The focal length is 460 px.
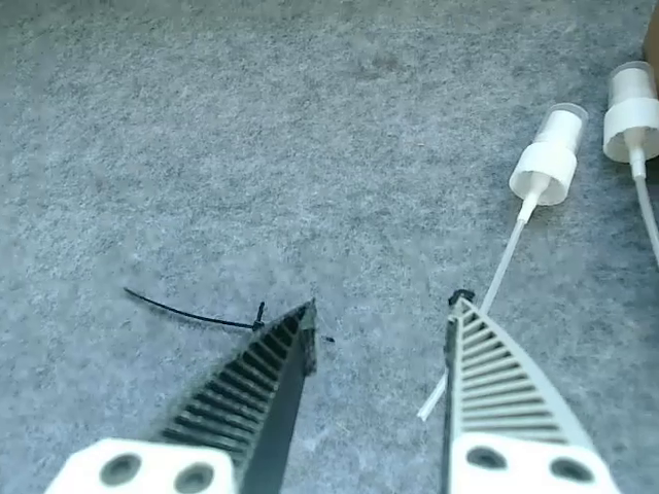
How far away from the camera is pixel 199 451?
77mm

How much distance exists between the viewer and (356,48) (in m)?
0.267

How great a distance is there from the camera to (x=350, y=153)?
0.236m

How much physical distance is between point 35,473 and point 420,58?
27.2 centimetres

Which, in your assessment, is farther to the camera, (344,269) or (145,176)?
(145,176)

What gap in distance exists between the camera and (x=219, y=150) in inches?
10.11

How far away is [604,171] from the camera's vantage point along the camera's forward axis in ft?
0.662

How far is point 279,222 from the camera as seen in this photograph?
0.228 m

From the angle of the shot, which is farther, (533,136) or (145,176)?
(145,176)

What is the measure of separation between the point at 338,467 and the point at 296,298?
7.1cm

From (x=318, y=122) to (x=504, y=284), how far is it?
0.416 ft

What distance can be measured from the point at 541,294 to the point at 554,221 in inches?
1.32

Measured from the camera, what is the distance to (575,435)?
8.2 cm

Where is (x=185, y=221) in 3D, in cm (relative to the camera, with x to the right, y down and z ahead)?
(-7.4, -1.3, 24.1)

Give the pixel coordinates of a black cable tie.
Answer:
(187,314)

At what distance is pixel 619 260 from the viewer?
0.606 ft

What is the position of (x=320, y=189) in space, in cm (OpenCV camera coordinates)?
(-0.4, -2.8, 23.1)

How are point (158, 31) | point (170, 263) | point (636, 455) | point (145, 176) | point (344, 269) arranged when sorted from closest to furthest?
1. point (636, 455)
2. point (344, 269)
3. point (170, 263)
4. point (145, 176)
5. point (158, 31)
